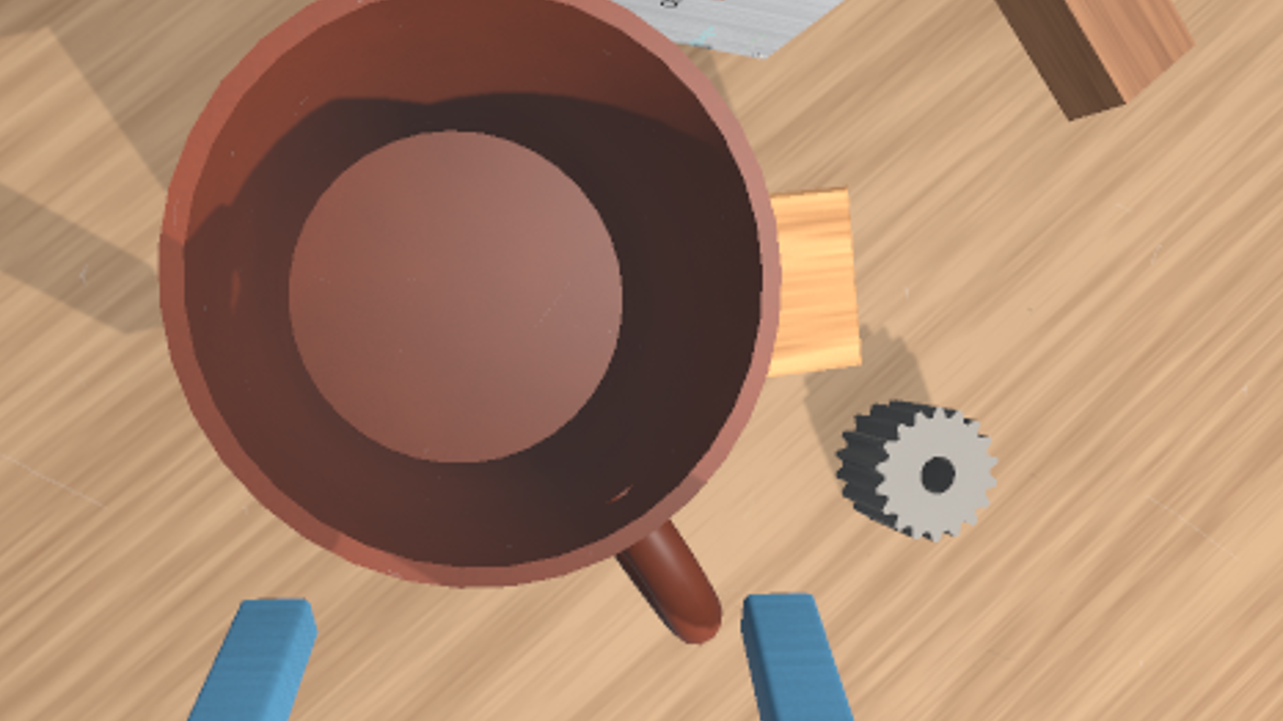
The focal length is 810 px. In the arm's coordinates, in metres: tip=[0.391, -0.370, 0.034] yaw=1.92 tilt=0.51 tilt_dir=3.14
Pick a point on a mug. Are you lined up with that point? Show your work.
Mug: at (474, 282)
Where the gripper would land: (496, 523)
Error right in the picture: about -0.004 m
Error up in the picture: about 0.061 m
Picture right, in the arm's axes = (cos(yaw), sin(yaw)) = (cos(1.92), sin(1.92)) = (-0.342, 0.940)
Picture up, in the arm's axes = (-sin(yaw), cos(yaw)) = (-0.940, -0.342)
Move = error right * picture right + error up * picture up = -0.004 * (-0.342, 0.940) + 0.061 * (-0.940, -0.342) = (-0.056, -0.025) m
Goal = tip + move = (0.391, -0.370) + (-0.056, -0.025) = (0.335, -0.395) m
Distance to move = sqrt((-0.056)^2 + (-0.025)^2) = 0.061 m
Lined up (within 0.02 m)? 0.061 >= 0.02, so no
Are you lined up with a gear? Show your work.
Gear: at (896, 463)
Where the gripper would land: (496, 523)
Error right in the picture: about 0.098 m
Error up in the picture: about 0.015 m
Picture right, in the arm's axes = (cos(yaw), sin(yaw)) = (cos(1.92), sin(1.92)) = (-0.342, 0.940)
Picture up, in the arm's axes = (-sin(yaw), cos(yaw)) = (-0.940, -0.342)
Move = error right * picture right + error up * picture up = 0.098 * (-0.342, 0.940) + 0.015 * (-0.940, -0.342) = (-0.048, 0.087) m
Goal = tip + move = (0.391, -0.370) + (-0.048, 0.087) = (0.343, -0.283) m
Distance to move = sqrt((-0.048)^2 + 0.087^2) = 0.099 m
Lined up (within 0.02 m)? 0.099 >= 0.02, so no
